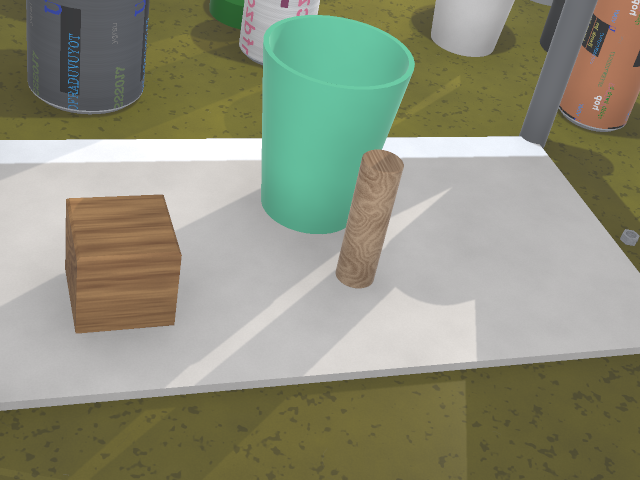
Work out how far the cube @ (121, 263) is from the cylinder @ (369, 217). Answer in inches. Tell me briefly. Somewhere around 5.0 inches.
As seen in the photo, which lies farther from the camera: the spot at pixel (588, 237) or the cup @ (324, 115)? Answer in a sentence. The spot at pixel (588, 237) is the more distant one.
Is the cylinder @ (369, 217) set back farther from the camera than the spot at pixel (582, 199)? (Y/N) N
What is the depth value of the cube @ (121, 263) in inches? Answer in a sentence. The cube @ (121, 263) sits about 17.3 inches away.
Give me the range from the camera to the spot at pixel (154, 198). Answer in inches. Tell me briefly. 18.7 inches, roughly.
Is the spot at pixel (475, 289) farther from the camera than the spot at pixel (144, 441), or is it the other way around? Answer in a sentence. The farther one is the spot at pixel (475, 289).
Which is the far one, the spot at pixel (112, 13) or the spot at pixel (439, 425)? Answer in a sentence. The spot at pixel (112, 13) is more distant.
